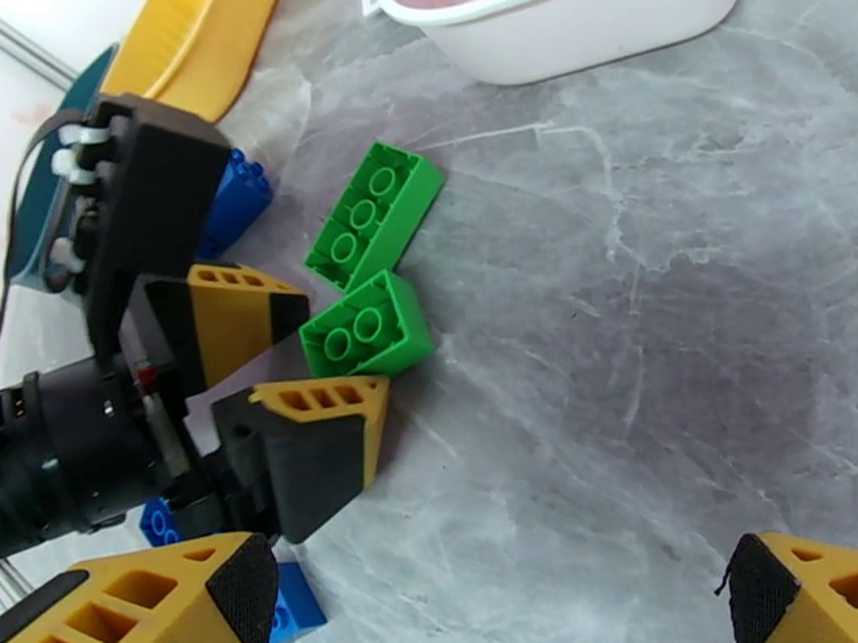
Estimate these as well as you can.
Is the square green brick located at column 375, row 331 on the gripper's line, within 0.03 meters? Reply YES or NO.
NO

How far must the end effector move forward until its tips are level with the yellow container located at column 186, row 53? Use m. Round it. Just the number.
0.27

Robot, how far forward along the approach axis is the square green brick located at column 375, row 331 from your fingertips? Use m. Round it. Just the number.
0.13

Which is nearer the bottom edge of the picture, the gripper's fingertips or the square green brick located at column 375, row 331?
the gripper's fingertips

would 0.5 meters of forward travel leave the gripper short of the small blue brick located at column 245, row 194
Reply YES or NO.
NO

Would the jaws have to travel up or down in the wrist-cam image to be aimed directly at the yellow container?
up

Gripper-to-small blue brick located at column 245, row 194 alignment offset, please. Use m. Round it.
0.14 to the left, 0.01 up

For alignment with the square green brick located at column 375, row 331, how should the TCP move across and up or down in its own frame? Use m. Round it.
0.05 to the left, 0.03 down

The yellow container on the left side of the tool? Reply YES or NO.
YES

